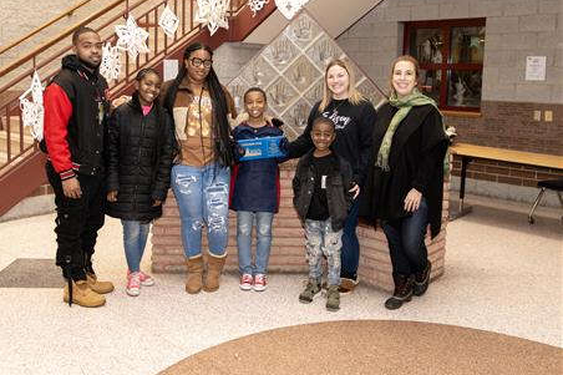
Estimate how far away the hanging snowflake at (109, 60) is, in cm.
578.1
